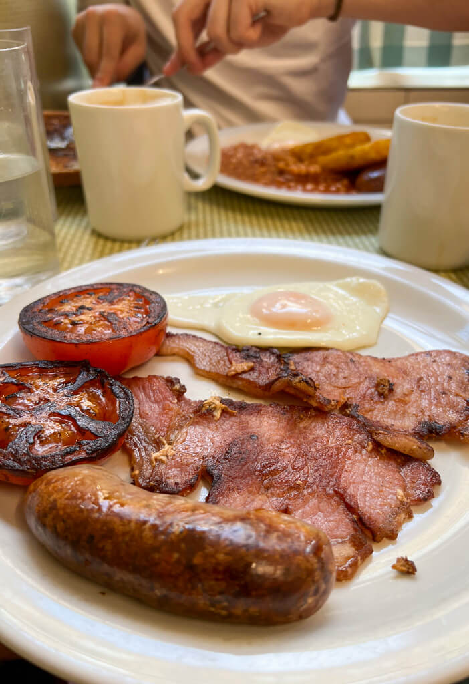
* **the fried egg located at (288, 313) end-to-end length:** 12 centimetres
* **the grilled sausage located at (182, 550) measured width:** 4 centimetres
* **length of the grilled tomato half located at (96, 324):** 7 centimetres
